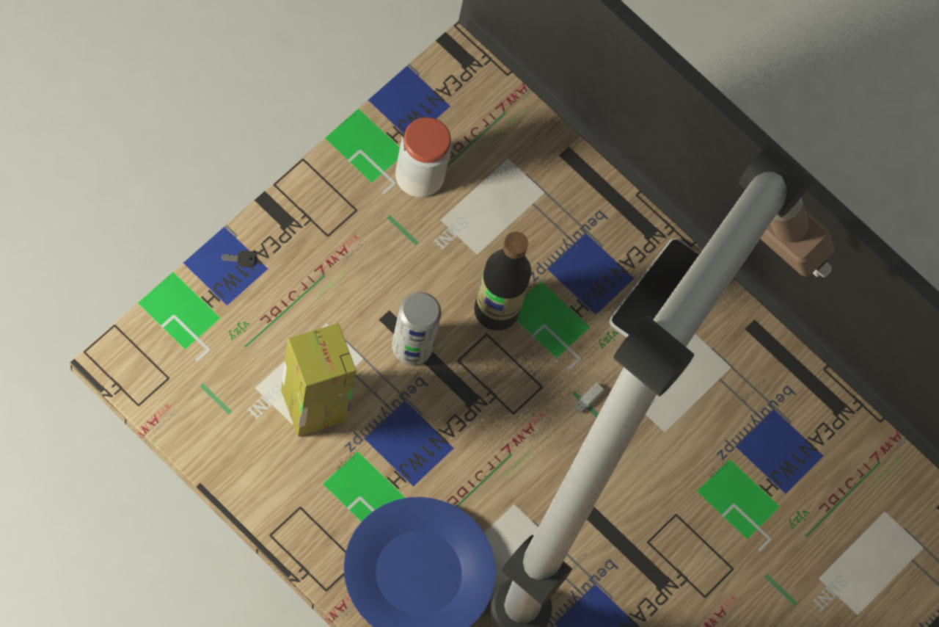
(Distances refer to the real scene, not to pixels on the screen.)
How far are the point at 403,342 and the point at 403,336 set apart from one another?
0.058ft

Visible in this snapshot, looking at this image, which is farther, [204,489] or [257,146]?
[257,146]

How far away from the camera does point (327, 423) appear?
4175 mm

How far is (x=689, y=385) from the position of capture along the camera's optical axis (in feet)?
13.984

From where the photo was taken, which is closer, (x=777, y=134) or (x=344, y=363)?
(x=344, y=363)

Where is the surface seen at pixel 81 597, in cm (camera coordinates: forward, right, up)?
(489.5, -58.3, -42.7)

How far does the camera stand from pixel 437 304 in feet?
13.531

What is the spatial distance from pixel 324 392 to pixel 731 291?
1.976 feet

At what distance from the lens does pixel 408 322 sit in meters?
4.112

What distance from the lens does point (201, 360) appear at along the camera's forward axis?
4.207 metres

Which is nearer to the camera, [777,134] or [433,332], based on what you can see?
[433,332]

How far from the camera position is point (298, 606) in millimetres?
4923

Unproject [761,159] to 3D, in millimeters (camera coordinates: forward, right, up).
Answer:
(3731, 335, 176)

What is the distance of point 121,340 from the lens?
13.801 feet

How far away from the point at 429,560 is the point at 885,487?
0.607 m

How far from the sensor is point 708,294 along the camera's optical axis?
3.526m

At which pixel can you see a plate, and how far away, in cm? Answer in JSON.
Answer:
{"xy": [419, 565], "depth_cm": 413.3}

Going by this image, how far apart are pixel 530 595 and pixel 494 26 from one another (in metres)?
0.857

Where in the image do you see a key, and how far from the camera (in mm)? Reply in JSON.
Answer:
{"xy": [241, 258], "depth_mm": 4260}
